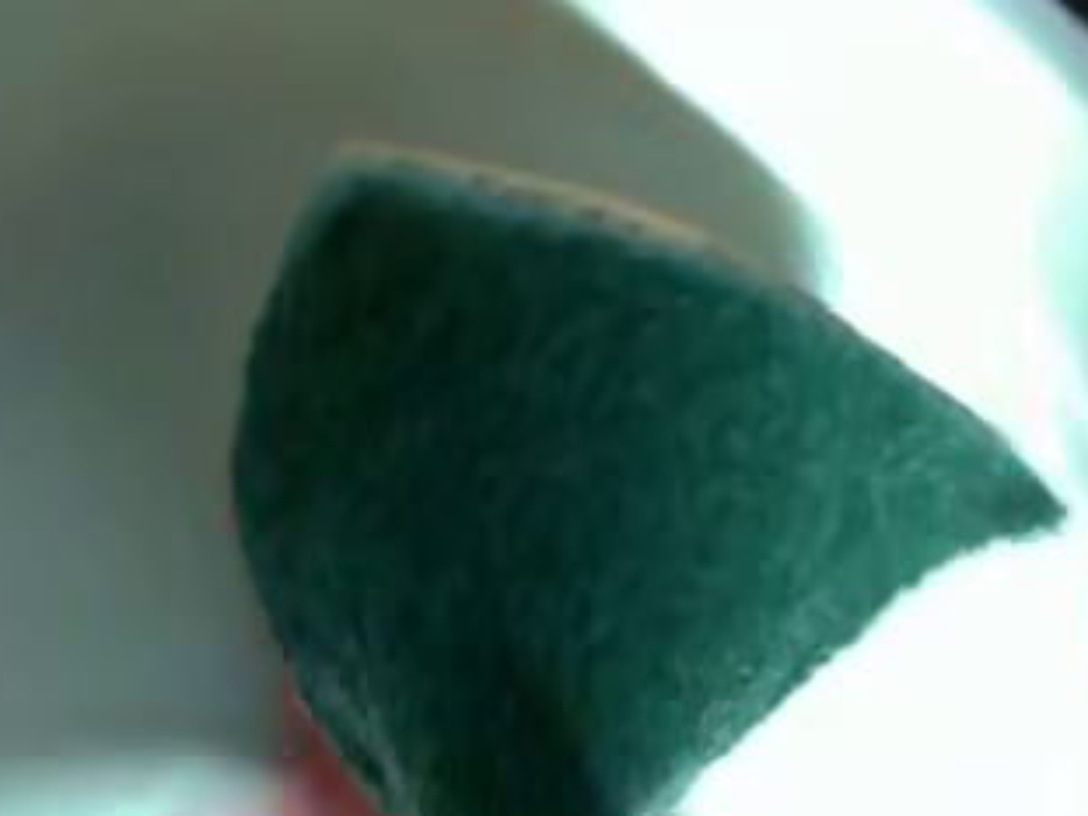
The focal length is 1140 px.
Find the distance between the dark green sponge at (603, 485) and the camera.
Around 8 centimeters

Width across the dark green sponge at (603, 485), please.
Around 4 centimeters

